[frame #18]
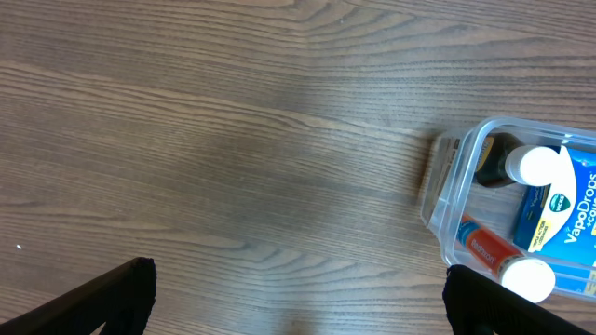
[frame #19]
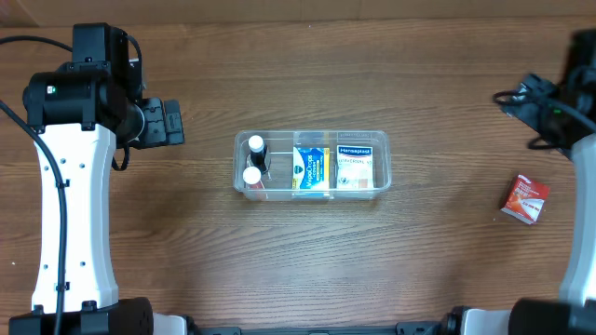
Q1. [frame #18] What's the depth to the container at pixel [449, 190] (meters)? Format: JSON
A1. {"answer_m": 0.260}

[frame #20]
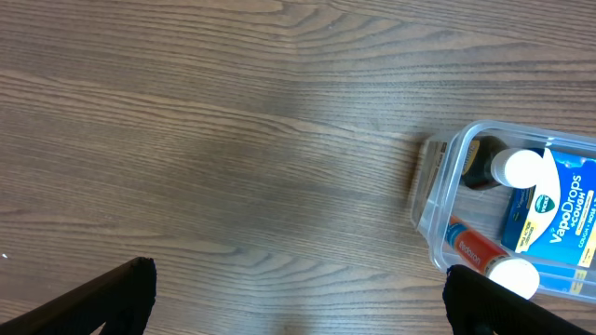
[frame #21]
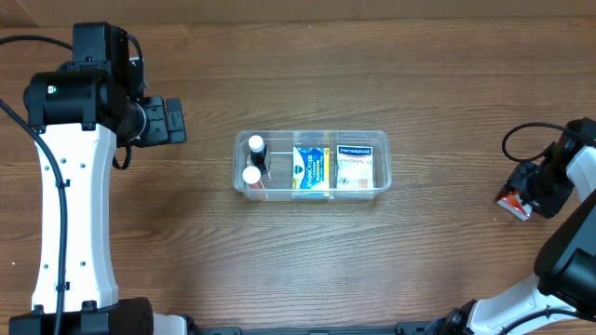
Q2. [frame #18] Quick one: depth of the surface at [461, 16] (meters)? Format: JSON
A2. {"answer_m": 0.318}

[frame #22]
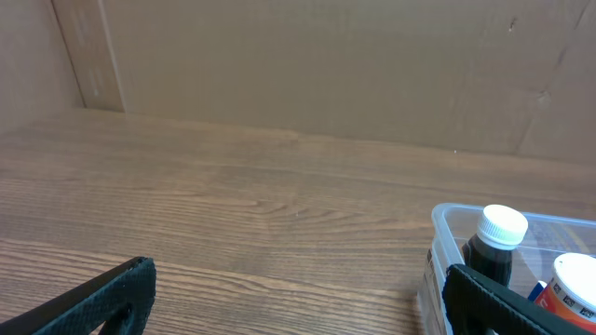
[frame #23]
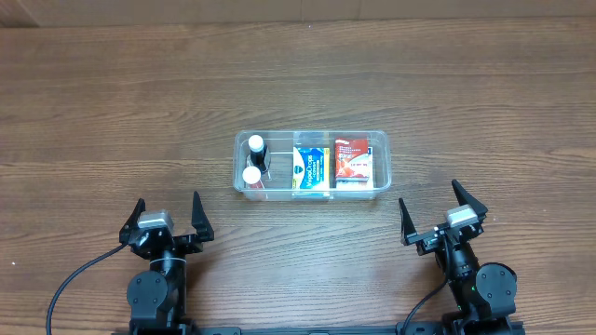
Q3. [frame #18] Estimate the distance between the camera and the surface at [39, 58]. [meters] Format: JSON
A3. {"answer_m": 0.350}

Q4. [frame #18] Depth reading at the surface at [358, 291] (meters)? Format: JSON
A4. {"answer_m": 0.364}

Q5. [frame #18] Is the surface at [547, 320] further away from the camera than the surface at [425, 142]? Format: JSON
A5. {"answer": false}

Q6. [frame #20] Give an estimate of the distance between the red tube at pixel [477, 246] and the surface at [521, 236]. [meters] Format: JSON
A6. {"answer_m": 0.112}

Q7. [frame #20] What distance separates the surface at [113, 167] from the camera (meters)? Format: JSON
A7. {"answer_m": 0.356}

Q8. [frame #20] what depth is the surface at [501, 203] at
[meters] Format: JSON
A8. {"answer_m": 0.345}

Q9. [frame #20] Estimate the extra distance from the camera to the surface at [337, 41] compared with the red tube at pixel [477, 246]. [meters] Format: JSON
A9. {"answer_m": 0.086}

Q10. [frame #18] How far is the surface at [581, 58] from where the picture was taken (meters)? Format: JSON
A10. {"answer_m": 0.316}

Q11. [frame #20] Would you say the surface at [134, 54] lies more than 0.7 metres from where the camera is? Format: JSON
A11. {"answer": false}

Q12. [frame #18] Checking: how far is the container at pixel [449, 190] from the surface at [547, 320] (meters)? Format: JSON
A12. {"answer_m": 0.214}

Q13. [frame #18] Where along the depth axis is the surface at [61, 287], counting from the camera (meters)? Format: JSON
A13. {"answer_m": 0.387}

